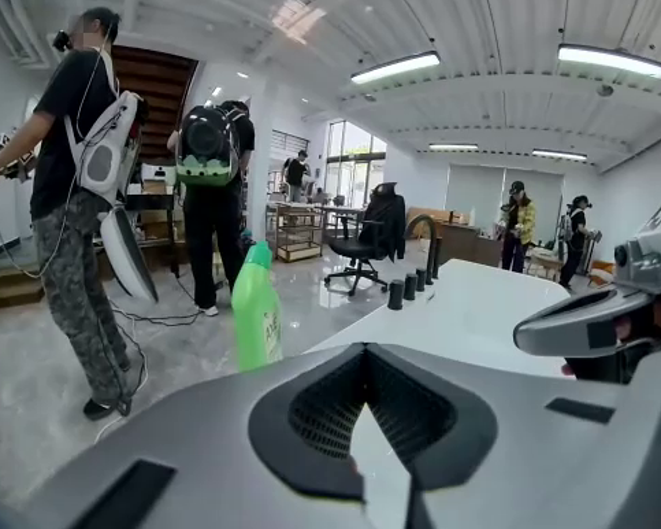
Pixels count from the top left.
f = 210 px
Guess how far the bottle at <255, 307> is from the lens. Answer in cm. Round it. 24 cm
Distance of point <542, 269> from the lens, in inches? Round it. 106 in
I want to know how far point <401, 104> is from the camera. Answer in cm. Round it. 292 cm
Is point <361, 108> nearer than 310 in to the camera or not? yes
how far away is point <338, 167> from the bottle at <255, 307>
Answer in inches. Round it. 206 in
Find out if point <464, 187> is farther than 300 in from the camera no
